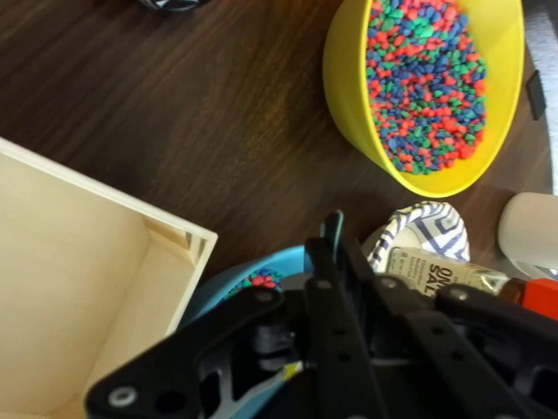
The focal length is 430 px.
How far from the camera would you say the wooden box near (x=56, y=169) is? 14.7 centimetres
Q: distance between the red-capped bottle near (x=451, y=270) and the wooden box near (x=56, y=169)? 27.7 centimetres
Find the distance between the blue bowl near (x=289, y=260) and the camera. 26.3 centimetres
